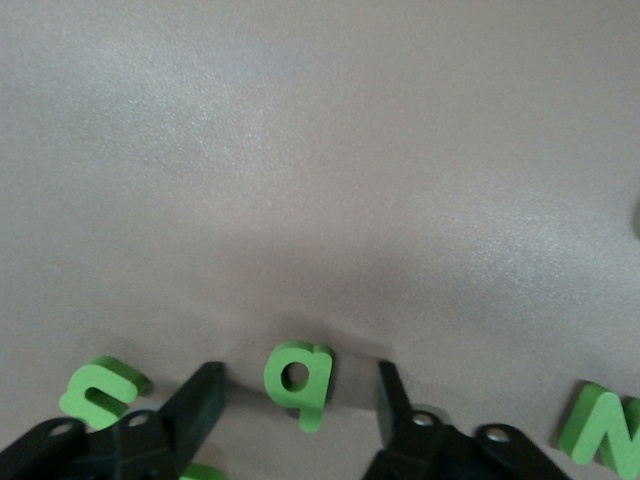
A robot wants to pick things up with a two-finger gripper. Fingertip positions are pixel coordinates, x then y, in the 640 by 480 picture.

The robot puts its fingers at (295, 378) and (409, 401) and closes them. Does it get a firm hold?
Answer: No

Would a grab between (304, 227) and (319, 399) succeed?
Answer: No

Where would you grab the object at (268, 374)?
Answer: [[236, 371], [354, 391]]

